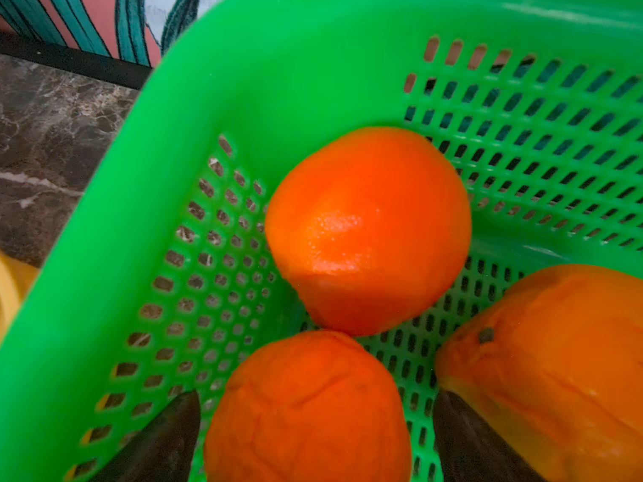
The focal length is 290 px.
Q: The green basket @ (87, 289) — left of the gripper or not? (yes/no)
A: Yes
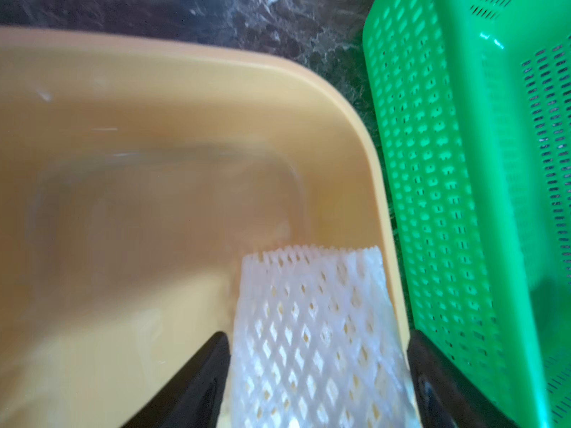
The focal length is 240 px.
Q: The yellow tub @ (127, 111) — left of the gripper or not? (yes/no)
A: Yes
